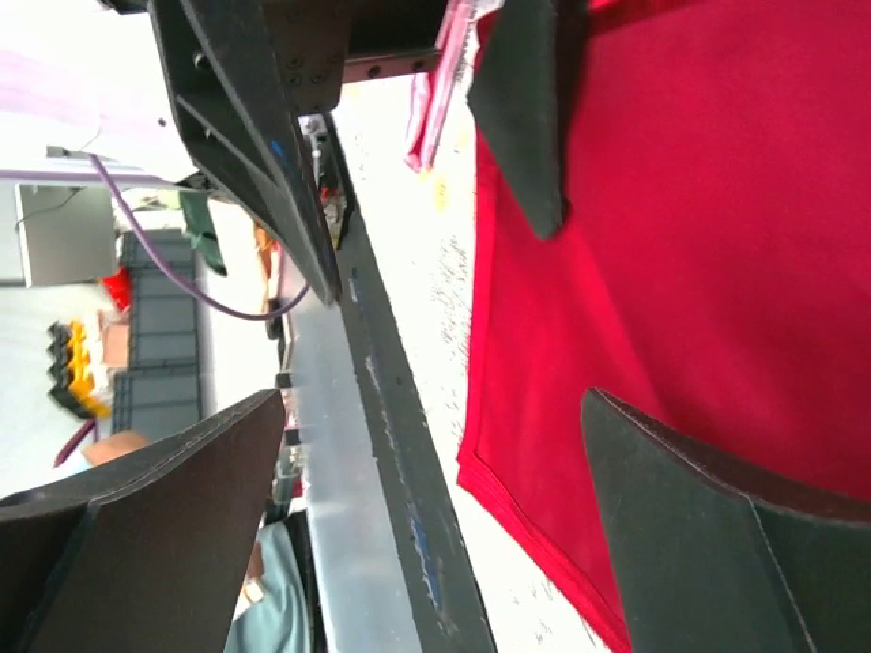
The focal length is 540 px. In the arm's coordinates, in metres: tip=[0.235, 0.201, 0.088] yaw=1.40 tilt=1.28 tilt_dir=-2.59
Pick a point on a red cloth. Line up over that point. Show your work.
Red cloth: at (700, 289)
Where the gripper would land: (635, 382)
Gap right in the image ≈ 0.024 m
Gap up in the image ≈ 0.031 m
Image right, in the arm's axes = (cos(yaw), sin(yaw)) = (cos(1.40), sin(1.40)) = (0.170, 0.985)
Image up, in the arm's axes = (-sin(yaw), cos(yaw)) = (-0.985, 0.170)
Move = gap right · image right + gap up · image up = 0.024 · (0.170, 0.985) + 0.031 · (-0.985, 0.170) = (-0.026, 0.029) m
Target = tip + move = (0.235, 0.201) + (-0.026, 0.029) = (0.209, 0.230) m
Distance to move = √((-0.026)² + 0.029²) = 0.039 m
Already lined up (within 0.02 m)? 0.039 ≥ 0.02, so no
